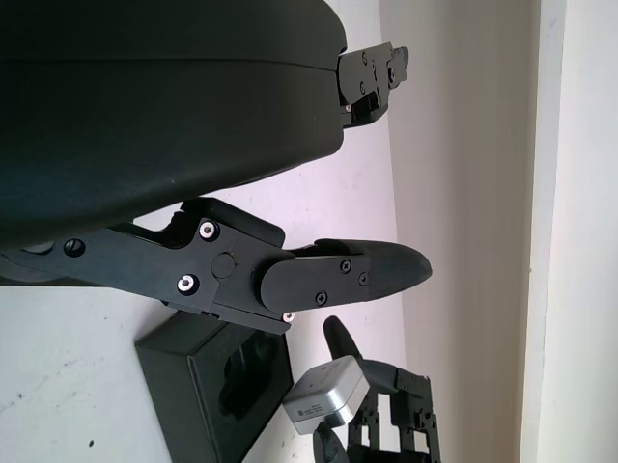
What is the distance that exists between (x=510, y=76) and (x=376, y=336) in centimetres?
35.4

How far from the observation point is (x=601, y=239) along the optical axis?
1.567ft

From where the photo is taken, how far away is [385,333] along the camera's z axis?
0.518 m

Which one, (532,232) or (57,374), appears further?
(532,232)

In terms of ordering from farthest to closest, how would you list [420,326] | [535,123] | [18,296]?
[420,326] → [535,123] → [18,296]

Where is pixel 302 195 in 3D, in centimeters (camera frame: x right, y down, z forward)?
(-0.4, -2.6, 30.5)

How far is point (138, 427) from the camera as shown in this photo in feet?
0.594

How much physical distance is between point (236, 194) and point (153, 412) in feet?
0.411

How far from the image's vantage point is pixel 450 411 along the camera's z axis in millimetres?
623

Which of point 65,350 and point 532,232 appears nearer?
point 65,350

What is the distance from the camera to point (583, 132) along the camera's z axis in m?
0.446

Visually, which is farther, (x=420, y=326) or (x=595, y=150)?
(x=420, y=326)

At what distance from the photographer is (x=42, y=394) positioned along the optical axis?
5.66 inches

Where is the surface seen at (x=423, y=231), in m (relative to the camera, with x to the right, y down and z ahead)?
(0.164, 0.004, 0.539)

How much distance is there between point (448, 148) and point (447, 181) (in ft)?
0.147

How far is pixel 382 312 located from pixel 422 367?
18.1cm

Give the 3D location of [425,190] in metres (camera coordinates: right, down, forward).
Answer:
(0.161, -0.052, 0.520)

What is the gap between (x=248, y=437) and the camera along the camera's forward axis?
20.0cm

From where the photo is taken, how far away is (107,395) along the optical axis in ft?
0.547

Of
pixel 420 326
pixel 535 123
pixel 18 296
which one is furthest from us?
pixel 420 326

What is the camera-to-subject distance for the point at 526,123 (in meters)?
0.454

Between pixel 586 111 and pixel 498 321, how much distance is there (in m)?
0.297

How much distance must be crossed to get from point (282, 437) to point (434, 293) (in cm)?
34.6
